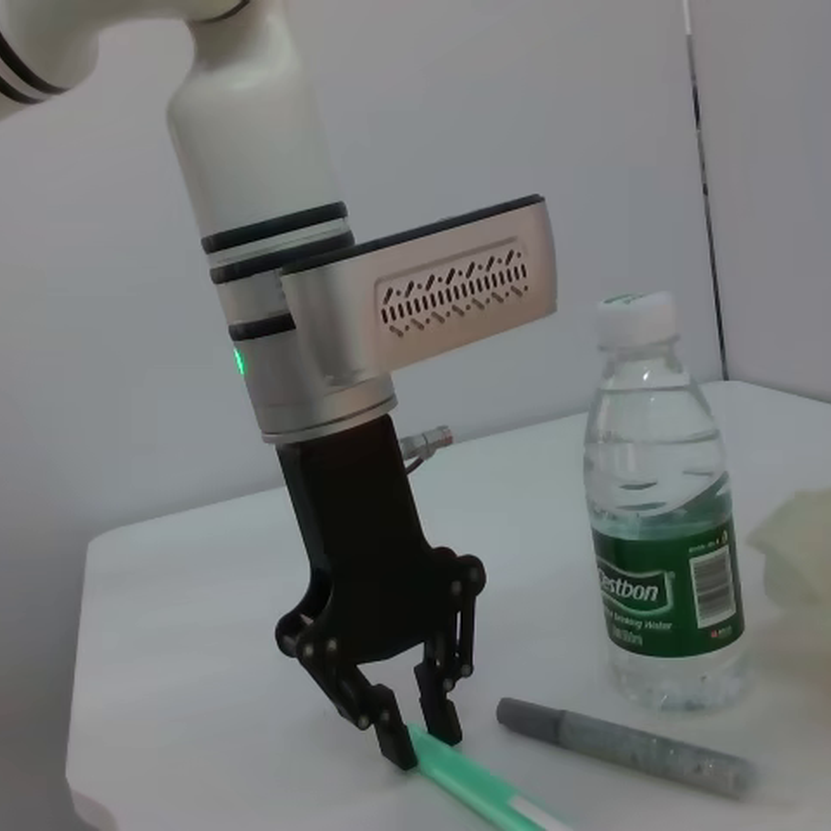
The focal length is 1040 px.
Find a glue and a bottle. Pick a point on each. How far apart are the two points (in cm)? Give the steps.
Glue: at (622, 745), depth: about 42.1 cm
Bottle: at (660, 520), depth: about 43.8 cm
Gap in the image plane: about 9.0 cm
Depth gap = 43.8 - 42.1 = 1.7 cm
Straight-line distance = sqrt(gap in the image plane^2 + depth gap^2) = sqrt(9.0^2 + 1.7^2) = 9.2 cm
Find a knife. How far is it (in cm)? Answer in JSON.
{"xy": [494, 793], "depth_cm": 40.4}
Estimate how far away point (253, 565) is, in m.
0.727
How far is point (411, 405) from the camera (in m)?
0.938
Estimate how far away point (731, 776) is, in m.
0.389
